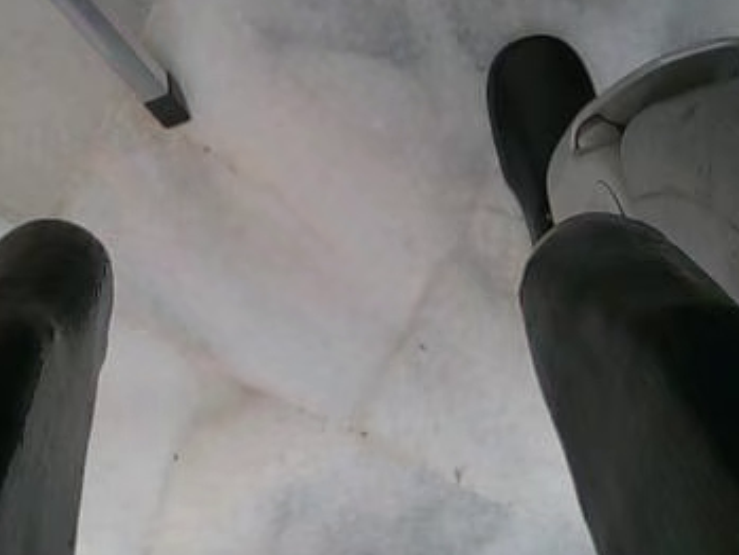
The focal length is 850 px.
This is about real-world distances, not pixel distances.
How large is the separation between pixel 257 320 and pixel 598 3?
1.025 ft

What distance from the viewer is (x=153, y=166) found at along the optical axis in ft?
1.921

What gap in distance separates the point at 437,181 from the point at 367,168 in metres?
0.048

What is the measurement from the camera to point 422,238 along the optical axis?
59.5 centimetres

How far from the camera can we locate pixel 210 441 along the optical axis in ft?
2.071

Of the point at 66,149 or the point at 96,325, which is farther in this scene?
the point at 66,149

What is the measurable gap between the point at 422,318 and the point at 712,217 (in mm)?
398

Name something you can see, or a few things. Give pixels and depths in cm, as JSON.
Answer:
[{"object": "marble floor", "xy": [297, 231], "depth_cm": 59.7}]

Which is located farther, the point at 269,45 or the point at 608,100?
the point at 269,45

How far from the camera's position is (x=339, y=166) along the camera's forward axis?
58.4cm

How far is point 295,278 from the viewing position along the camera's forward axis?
60.4 centimetres

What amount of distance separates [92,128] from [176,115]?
0.063m

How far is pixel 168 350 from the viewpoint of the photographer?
0.618 meters

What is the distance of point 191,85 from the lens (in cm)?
57.2

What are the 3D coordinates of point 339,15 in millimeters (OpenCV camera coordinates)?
(-19, -174, 560)

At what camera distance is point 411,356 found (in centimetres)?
61.3

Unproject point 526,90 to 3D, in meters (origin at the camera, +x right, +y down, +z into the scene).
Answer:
(0.099, -0.119, 0.554)
